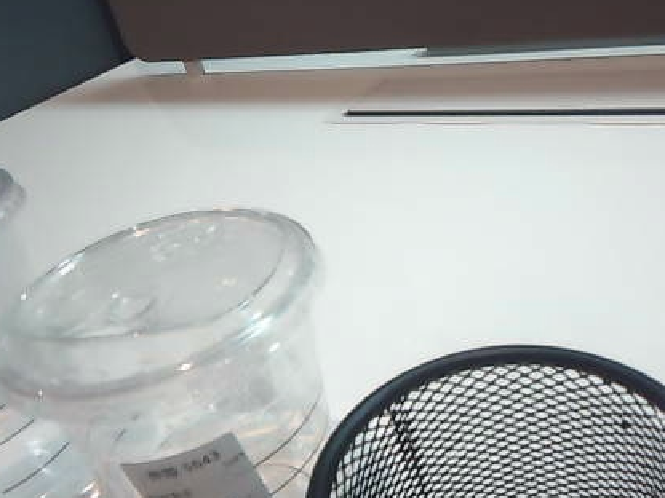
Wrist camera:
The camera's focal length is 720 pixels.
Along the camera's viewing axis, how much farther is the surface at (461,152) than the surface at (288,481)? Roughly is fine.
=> 342 millimeters
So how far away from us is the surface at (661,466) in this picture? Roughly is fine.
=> 170 millimeters
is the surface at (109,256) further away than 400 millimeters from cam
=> no
